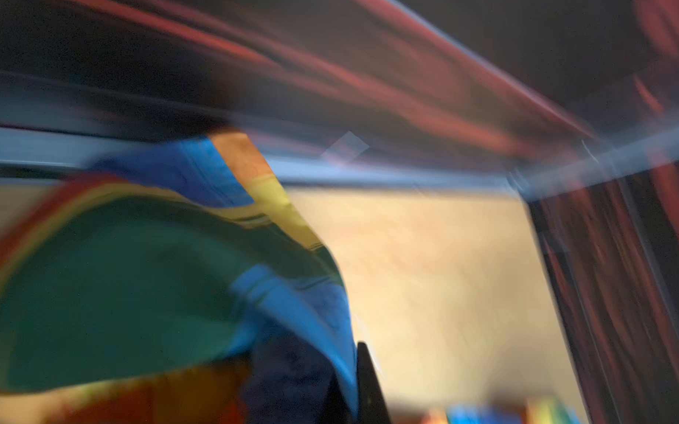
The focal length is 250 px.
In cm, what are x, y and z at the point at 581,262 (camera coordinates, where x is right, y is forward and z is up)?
(48.7, 48.9, -9.5)

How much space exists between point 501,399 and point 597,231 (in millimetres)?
364

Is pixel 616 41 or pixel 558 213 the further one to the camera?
pixel 558 213

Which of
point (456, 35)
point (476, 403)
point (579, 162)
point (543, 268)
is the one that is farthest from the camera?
point (543, 268)

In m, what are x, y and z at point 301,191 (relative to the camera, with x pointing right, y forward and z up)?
(-0.036, 0.237, 0.019)

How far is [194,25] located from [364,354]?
0.127 meters

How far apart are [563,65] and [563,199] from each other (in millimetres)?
473

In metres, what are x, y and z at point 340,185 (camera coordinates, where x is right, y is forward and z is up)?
(0.002, 0.269, 0.027)

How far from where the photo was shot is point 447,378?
29.4 cm

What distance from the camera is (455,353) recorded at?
31.4 centimetres

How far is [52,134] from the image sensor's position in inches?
5.17

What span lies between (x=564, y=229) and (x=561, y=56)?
50.2 centimetres

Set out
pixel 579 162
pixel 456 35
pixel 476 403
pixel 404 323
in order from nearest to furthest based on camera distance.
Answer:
pixel 456 35, pixel 404 323, pixel 476 403, pixel 579 162

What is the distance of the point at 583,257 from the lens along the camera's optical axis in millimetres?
488

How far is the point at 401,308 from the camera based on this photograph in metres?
0.278

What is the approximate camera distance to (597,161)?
454 mm

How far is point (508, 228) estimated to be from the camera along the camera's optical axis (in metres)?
0.504

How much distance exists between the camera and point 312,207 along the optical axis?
24.1 cm

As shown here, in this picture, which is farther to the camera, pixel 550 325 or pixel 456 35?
pixel 550 325

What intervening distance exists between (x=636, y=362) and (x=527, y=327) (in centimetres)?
20.4

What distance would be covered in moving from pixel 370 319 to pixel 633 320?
547mm

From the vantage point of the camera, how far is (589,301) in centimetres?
48.4

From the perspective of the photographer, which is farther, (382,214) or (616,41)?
(382,214)
